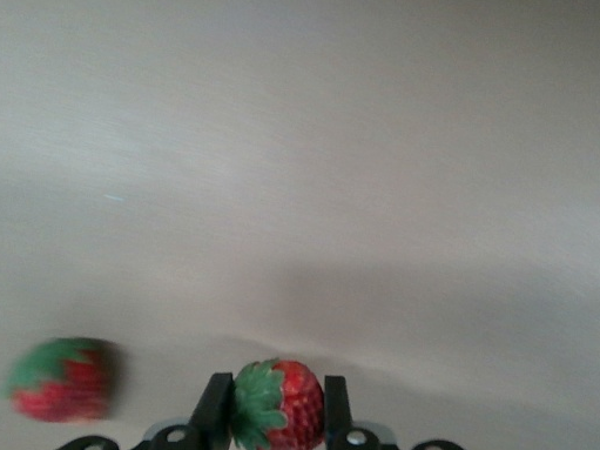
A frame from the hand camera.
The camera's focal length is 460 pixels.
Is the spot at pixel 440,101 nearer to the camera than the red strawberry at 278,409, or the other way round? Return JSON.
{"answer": "red strawberry at 278,409"}
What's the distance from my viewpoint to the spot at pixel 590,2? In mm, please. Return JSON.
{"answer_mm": 175}
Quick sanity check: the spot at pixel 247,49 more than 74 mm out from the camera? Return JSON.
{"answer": true}
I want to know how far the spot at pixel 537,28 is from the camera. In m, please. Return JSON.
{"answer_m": 0.176}
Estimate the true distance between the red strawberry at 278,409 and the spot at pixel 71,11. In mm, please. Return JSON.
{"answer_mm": 174}
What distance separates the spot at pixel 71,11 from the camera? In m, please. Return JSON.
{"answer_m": 0.186}
